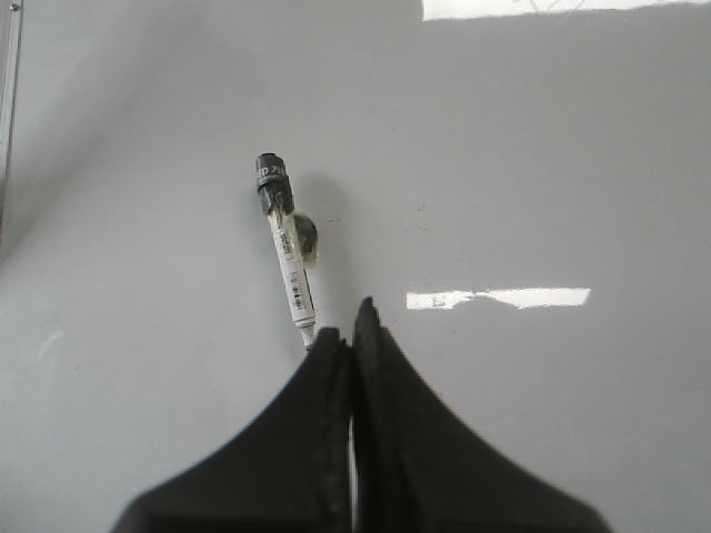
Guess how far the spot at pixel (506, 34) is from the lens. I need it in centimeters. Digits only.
39.9
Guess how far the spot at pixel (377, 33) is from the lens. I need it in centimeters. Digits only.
40.3
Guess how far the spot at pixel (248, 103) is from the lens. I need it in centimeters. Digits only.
39.6
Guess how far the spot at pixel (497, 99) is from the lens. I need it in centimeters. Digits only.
39.0
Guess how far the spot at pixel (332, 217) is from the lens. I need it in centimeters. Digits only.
37.8
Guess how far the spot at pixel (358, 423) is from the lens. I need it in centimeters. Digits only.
10.1
